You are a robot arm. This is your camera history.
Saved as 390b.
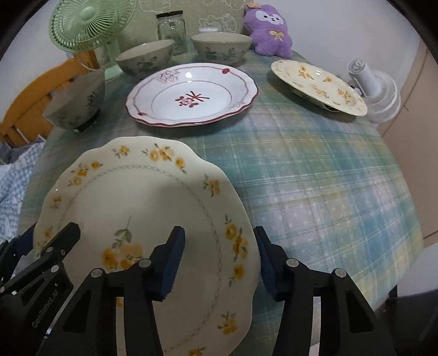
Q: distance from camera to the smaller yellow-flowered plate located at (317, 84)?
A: approximately 0.262 m
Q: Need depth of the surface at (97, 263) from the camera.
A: approximately 0.111 m
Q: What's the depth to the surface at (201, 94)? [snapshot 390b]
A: approximately 0.218 m
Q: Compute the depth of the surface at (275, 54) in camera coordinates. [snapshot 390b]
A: approximately 0.353 m
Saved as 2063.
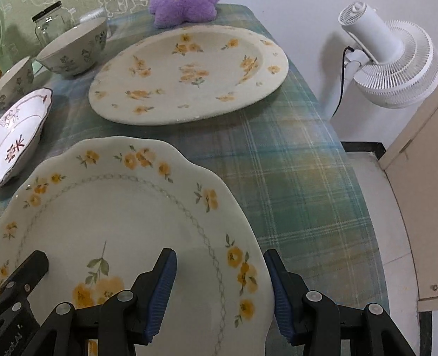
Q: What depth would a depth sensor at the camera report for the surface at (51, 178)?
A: approximately 0.131 m
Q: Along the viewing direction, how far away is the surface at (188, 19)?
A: approximately 0.323 m
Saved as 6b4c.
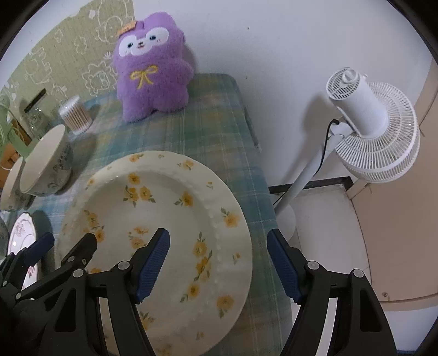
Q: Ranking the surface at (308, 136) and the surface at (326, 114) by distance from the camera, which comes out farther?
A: the surface at (308, 136)
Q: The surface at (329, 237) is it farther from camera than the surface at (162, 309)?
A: yes
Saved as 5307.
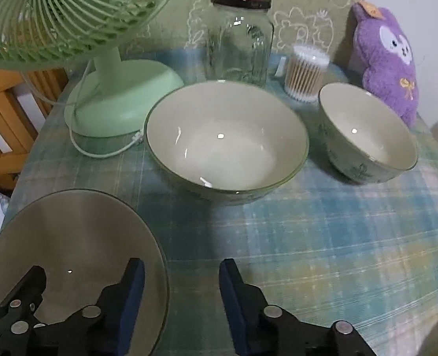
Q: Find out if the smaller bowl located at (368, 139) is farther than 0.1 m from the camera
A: yes
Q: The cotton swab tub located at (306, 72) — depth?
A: approximately 0.291 m
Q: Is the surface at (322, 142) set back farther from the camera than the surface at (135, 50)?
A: no
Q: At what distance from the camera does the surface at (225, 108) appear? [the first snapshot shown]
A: approximately 0.201 m
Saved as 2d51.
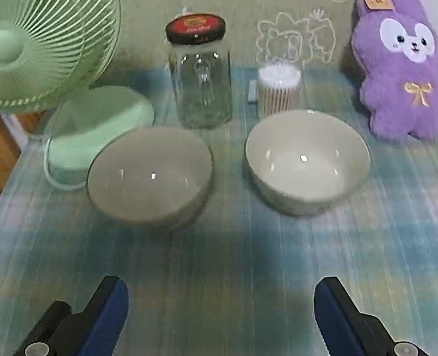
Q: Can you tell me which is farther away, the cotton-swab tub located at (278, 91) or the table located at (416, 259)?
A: the cotton-swab tub
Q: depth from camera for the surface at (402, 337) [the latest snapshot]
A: approximately 0.255 m
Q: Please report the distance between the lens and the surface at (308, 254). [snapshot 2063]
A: approximately 0.127 m
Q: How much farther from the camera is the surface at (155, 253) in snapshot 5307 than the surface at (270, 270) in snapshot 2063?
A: 0.022 m
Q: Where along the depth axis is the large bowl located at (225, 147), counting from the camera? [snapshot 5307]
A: approximately 0.224 m
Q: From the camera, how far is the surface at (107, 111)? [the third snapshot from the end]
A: approximately 0.278 m
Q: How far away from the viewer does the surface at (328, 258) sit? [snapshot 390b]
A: approximately 0.121 m
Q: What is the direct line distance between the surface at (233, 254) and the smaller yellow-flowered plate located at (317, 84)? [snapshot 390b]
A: approximately 0.367 m
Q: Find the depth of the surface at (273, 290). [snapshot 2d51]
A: approximately 0.301 m
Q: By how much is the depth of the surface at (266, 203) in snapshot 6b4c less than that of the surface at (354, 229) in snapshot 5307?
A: 0.045 m
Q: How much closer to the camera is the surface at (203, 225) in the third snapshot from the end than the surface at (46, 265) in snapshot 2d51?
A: 0.194 m
